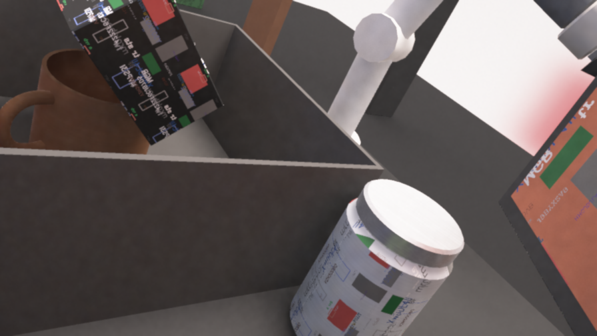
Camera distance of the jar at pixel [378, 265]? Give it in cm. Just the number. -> 27.4
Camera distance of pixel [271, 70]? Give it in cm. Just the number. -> 43.8
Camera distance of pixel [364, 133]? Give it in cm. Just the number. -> 284.4
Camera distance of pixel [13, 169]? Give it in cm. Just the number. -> 19.1
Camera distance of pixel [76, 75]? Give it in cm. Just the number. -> 39.4
